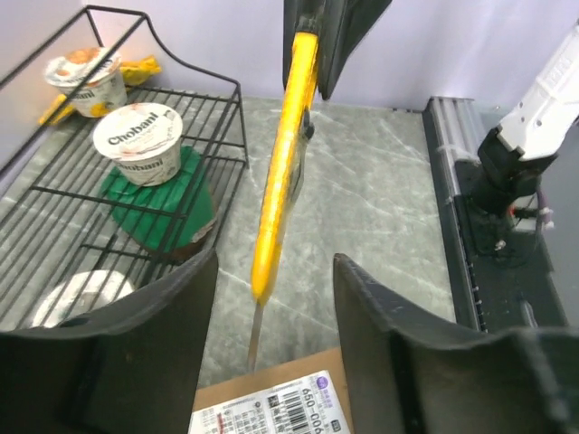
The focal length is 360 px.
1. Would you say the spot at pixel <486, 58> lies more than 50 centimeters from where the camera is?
yes
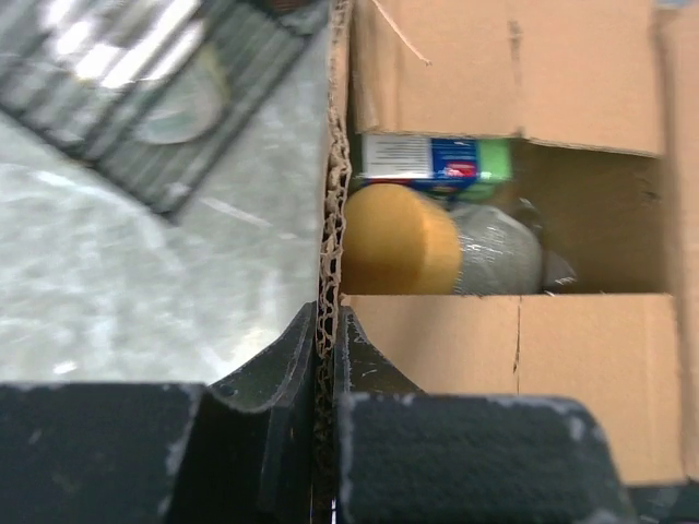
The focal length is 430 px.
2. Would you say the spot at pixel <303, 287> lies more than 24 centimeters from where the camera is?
yes
